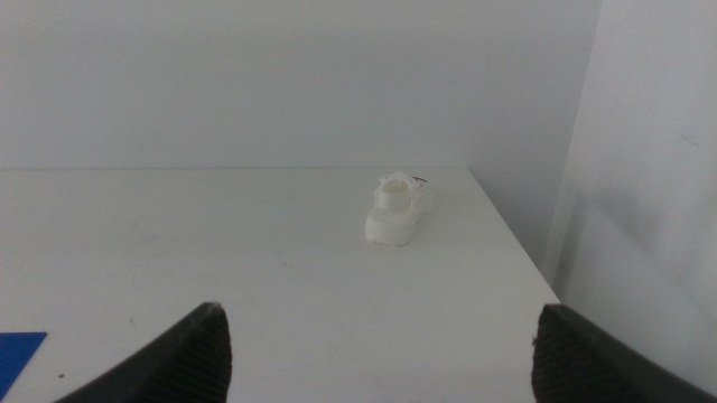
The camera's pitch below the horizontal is 26°.
